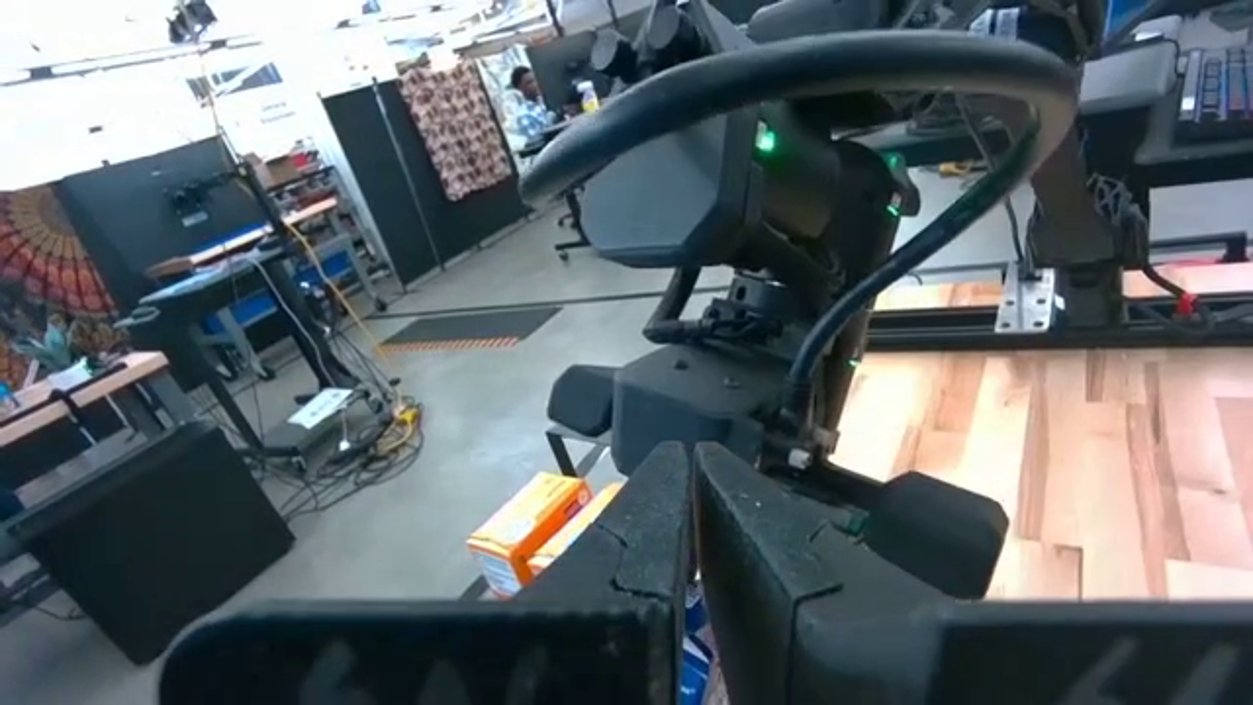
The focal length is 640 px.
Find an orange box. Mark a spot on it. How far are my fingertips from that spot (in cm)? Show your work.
Where the fingertips would meet: pixel (690, 469), depth: about 11.0 cm
Orange box: pixel (555, 496), depth: about 40.4 cm
Forward = object depth - fingertip depth = 40.4 - 11.0 = 29.4 cm
Right of the fingertips: about -5.9 cm
Down from the fingertips: about 6.9 cm
Distance = sqrt(forward^2 + right^2 + down^2) = sqrt(29.4^2 + (-5.9)^2 + 6.9^2) = 30.8 cm
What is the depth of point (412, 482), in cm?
262.1
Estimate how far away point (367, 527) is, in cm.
241.7
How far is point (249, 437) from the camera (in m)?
3.058
